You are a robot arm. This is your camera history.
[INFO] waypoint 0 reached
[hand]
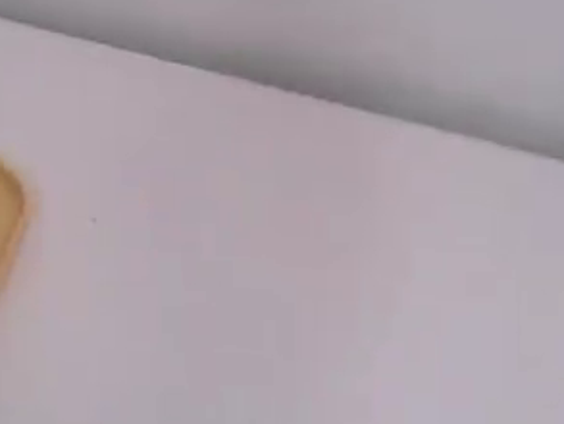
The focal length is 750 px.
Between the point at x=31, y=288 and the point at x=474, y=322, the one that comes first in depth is the point at x=31, y=288.
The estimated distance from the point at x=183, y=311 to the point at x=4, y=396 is 10 cm.
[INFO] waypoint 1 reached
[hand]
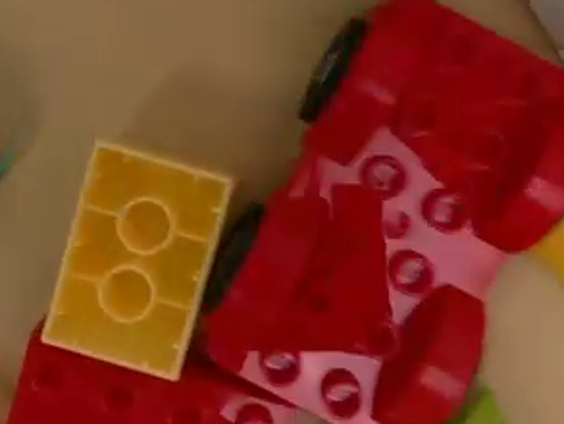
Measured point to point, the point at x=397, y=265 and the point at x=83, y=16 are 10 cm apart.
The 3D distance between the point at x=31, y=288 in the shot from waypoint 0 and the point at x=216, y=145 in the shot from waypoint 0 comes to 15 cm.
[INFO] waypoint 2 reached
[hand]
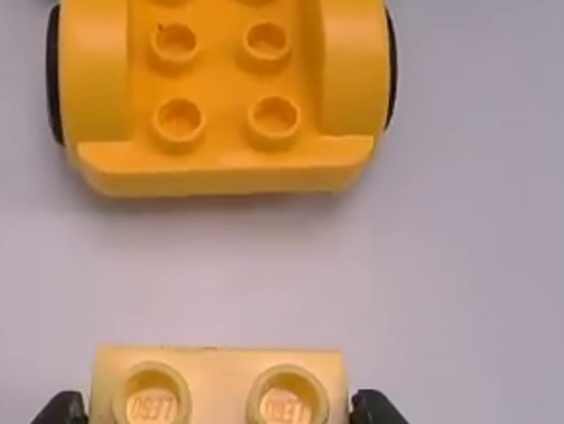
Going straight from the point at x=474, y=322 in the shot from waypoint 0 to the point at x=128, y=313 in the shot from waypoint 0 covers 19 cm.
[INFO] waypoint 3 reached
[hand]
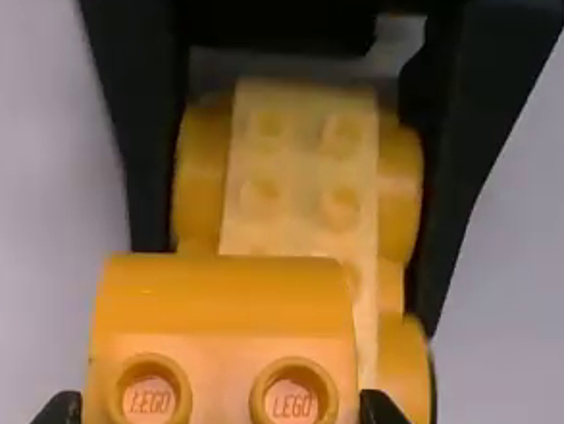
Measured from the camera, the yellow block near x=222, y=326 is 9 cm away.
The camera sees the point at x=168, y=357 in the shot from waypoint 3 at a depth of 8 cm.
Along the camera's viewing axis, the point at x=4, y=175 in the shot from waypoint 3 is 20 cm out.
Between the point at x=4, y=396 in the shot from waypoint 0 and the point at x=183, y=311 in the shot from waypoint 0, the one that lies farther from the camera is the point at x=183, y=311 in the shot from waypoint 0.
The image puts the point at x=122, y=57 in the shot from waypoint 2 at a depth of 12 cm.
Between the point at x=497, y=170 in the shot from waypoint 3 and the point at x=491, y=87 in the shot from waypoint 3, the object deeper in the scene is the point at x=497, y=170 in the shot from waypoint 3.
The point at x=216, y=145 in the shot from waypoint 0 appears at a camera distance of 46 cm.
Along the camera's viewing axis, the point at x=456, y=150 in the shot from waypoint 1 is 17 cm out.
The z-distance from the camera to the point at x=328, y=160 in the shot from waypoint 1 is 17 cm.
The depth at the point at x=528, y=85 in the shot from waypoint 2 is 17 cm.
